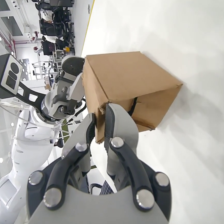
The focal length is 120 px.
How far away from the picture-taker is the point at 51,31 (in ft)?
8.509

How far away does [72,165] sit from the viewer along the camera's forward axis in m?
0.073

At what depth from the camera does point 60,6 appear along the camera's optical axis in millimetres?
2413

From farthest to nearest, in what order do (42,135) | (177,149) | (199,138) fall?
(42,135) → (177,149) → (199,138)

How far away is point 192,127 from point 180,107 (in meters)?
0.023

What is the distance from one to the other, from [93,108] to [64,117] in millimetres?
111

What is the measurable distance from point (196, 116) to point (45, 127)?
0.934 ft

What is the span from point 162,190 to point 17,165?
376 mm

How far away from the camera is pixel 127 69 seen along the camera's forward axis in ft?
0.448

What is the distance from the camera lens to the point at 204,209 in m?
0.122

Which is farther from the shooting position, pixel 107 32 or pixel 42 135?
pixel 42 135

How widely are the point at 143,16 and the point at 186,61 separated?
0.087m

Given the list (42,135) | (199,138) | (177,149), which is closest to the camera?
(199,138)

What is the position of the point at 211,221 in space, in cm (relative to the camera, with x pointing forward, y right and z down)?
(11.4, 10.2, 11.1)

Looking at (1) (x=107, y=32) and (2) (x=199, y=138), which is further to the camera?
(1) (x=107, y=32)

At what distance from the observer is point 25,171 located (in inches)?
12.42

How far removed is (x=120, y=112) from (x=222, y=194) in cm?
11.8

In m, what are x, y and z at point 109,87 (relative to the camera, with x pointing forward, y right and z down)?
(0.119, -0.003, -0.024)

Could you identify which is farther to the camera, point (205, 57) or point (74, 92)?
point (74, 92)

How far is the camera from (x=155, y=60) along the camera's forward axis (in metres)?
0.148

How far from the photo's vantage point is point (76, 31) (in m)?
2.540

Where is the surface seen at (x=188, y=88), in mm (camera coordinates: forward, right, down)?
(118, 72, -22)

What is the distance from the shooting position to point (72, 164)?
0.073 meters
